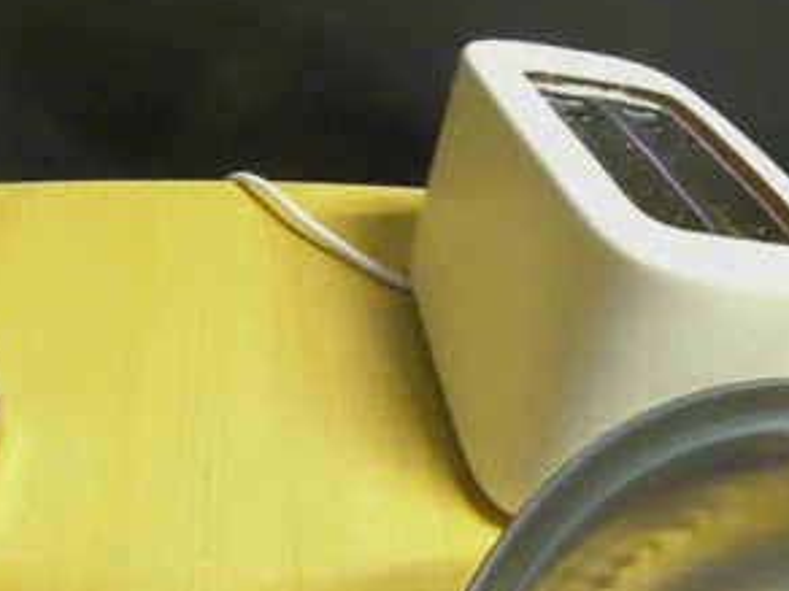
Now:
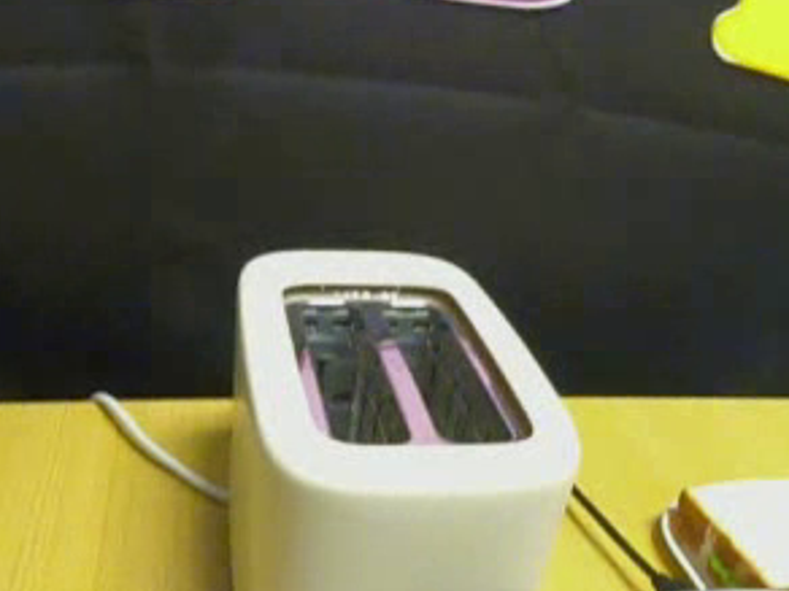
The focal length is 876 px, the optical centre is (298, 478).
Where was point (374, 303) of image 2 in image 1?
[608, 99]
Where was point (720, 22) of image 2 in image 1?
out of view
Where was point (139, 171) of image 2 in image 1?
out of view
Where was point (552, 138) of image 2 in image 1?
out of view
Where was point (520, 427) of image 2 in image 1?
out of view
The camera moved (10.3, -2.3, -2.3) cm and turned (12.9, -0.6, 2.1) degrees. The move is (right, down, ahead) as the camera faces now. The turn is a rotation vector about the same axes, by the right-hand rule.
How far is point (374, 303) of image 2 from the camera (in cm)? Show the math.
Same point in image 1: (608, 99)
Lens distortion: too large to triangulate
Depth ~ 39.7 cm
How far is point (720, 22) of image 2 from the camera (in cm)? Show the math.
Same point in image 1: out of view, so can't triangulate
Depth ~ 54.0 cm
